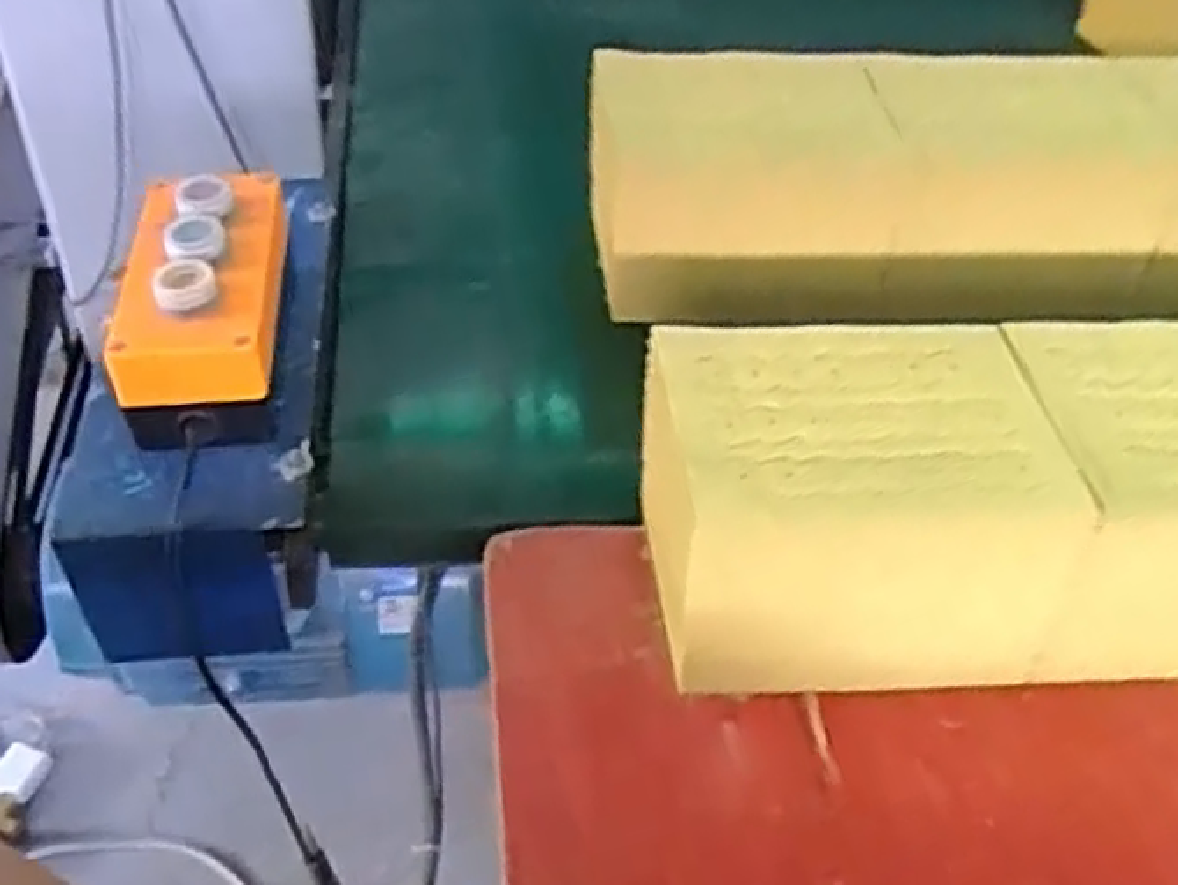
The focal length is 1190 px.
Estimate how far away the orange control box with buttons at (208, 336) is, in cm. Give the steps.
Endpoints: (241, 174), (215, 426)
True size ≈ 13.3 cm
Size in the image = √((241 − 215)² + (426 − 174)²) = 253 px
Depth = focal length × true size / size in the image = 1190 × 13.3 / 253 = 62.6 cm
